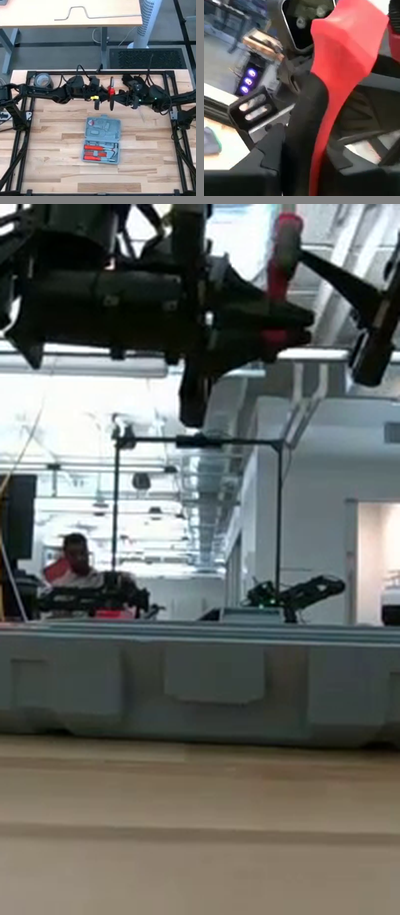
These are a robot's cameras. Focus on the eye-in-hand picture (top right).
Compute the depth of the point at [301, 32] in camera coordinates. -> 16.5 cm
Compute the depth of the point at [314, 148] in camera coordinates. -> 7.2 cm
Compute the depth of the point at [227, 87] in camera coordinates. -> 269.0 cm
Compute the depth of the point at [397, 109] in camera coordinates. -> 9.5 cm
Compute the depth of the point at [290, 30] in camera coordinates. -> 16.4 cm
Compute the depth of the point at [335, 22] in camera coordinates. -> 6.7 cm
